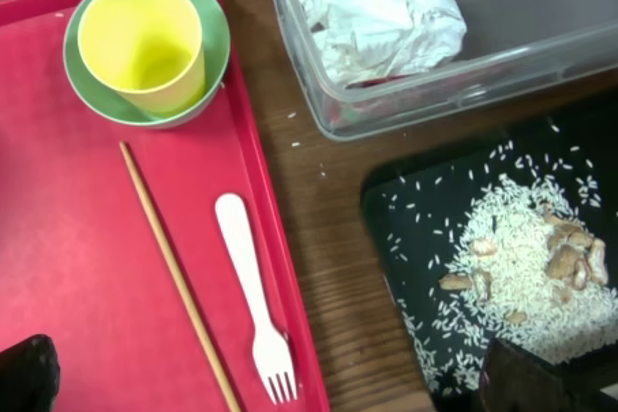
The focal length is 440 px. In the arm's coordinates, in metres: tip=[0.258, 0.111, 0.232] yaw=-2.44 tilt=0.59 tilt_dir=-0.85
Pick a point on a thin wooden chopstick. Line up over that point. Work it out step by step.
Thin wooden chopstick: at (225, 388)
Spot straight below the gripper: (272, 295)
Offset right in the image ≈ -0.033 m
Offset up in the image ≈ -0.067 m
Image right, in the arm's axes = (cos(yaw), sin(yaw)) = (cos(-2.44), sin(-2.44)) = (-0.764, -0.645)
Image up, in the arm's axes = (-sin(yaw), cos(yaw)) = (0.645, -0.764)
Move = offset right × image right + offset up × image up = -0.033 × (-0.764, -0.645) + (-0.067) × (0.645, -0.764) = (-0.018, 0.072) m
Target = tip + move = (0.258, 0.111) + (-0.018, 0.072) = (0.240, 0.183) m
Length of the move = √((-0.018)² + 0.072²) = 0.074 m
Lined up to begin with (within 0.02 m)? 0.074 ≥ 0.02, so no
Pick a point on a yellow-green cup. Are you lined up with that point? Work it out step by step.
Yellow-green cup: at (141, 33)
Spot straight below the gripper: (272, 295)
Offset right in the image ≈ -0.092 m
Offset up in the image ≈ 0.180 m
Image right, in the arm's axes = (cos(yaw), sin(yaw)) = (cos(-2.44), sin(-2.44)) = (-0.764, -0.645)
Image up, in the arm's axes = (-sin(yaw), cos(yaw)) = (0.645, -0.764)
Move = offset right × image right + offset up × image up = -0.092 × (-0.764, -0.645) + 0.180 × (0.645, -0.764) = (0.186, -0.078) m
Target = tip + move = (0.258, 0.111) + (0.186, -0.078) = (0.444, 0.033) m
Length of the move = √(0.186² + (-0.078)²) = 0.202 m
Lined up (within 0.02 m)? 0.202 ≥ 0.02, so no
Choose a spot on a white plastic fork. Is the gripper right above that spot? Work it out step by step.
White plastic fork: at (274, 363)
Spot straight below the gripper: (272, 295)
Offset right in the image ≈ 0.003 m
Offset up in the image ≈ -0.048 m
Image right, in the arm's axes = (cos(yaw), sin(yaw)) = (cos(-2.44), sin(-2.44)) = (-0.764, -0.645)
Image up, in the arm's axes = (-sin(yaw), cos(yaw)) = (0.645, -0.764)
Move = offset right × image right + offset up × image up = 0.003 × (-0.764, -0.645) + (-0.048) × (0.645, -0.764) = (-0.033, 0.035) m
Target = tip + move = (0.258, 0.111) + (-0.033, 0.035) = (0.225, 0.146) m
Length of the move = √((-0.033)² + 0.035²) = 0.048 m
Lined up (within 0.02 m)? 0.048 ≥ 0.02, so no
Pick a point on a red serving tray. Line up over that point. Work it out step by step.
Red serving tray: at (19, 254)
Spot straight below the gripper: (272, 295)
Offset right in the image ≈ -0.195 m
Offset up in the image ≈ 0.028 m
Image right, in the arm's axes = (cos(yaw), sin(yaw)) = (cos(-2.44), sin(-2.44)) = (-0.764, -0.645)
Image up, in the arm's axes = (-sin(yaw), cos(yaw)) = (0.645, -0.764)
Move = offset right × image right + offset up × image up = -0.195 × (-0.764, -0.645) + 0.028 × (0.645, -0.764) = (0.167, 0.104) m
Target = tip + move = (0.258, 0.111) + (0.167, 0.104) = (0.425, 0.215) m
Length of the move = √(0.167² + 0.104²) = 0.197 m
Lined up to begin with (within 0.02 m)? 0.197 ≥ 0.02, so no
